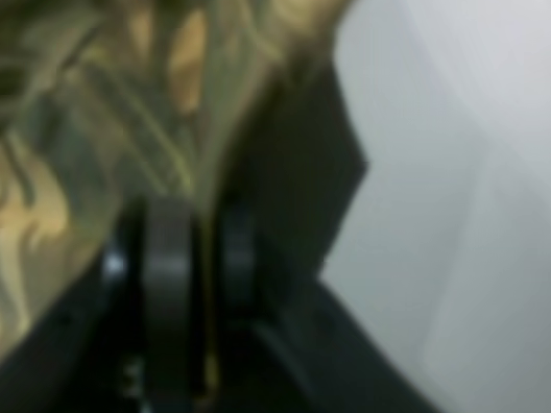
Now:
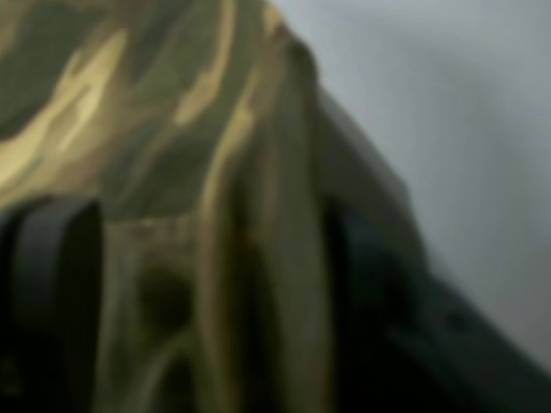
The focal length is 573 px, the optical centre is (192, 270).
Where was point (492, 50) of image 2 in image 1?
out of view
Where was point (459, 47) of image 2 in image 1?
out of view
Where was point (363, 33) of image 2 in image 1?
out of view
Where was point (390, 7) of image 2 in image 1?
out of view
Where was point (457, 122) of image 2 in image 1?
out of view
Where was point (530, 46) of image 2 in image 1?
out of view
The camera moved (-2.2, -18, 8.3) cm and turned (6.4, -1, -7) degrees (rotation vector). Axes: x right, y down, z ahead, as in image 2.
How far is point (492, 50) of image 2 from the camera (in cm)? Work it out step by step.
In image 1: out of view, so can't triangulate
Depth by eye ≈ 11.5 cm
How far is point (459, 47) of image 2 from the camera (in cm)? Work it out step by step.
In image 1: out of view, so can't triangulate
Depth by eye ≈ 11.7 cm
